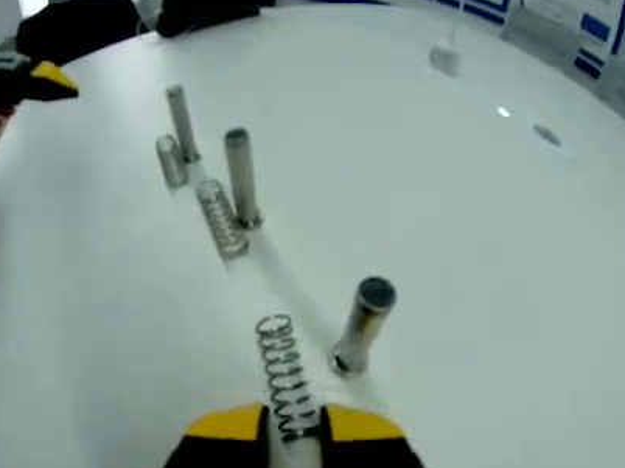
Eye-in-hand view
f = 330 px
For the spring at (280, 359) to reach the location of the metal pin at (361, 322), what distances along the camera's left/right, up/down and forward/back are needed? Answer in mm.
26 mm right, 25 mm up, 40 mm back

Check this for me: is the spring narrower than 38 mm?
yep

